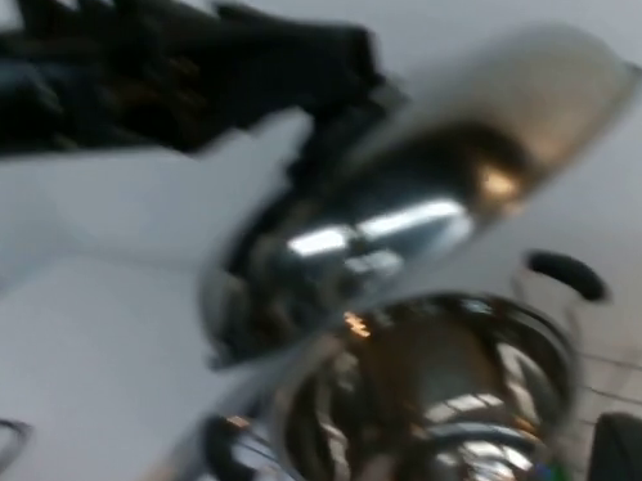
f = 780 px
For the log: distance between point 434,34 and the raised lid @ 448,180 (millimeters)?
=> About 431 millimeters, straight-line.
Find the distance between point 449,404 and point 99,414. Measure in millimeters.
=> 412 millimeters
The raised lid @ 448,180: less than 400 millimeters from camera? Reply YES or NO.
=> YES
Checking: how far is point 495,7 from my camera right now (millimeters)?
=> Roughly 614 millimeters.
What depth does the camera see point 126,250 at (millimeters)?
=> Somewhere near 1189 millimeters.
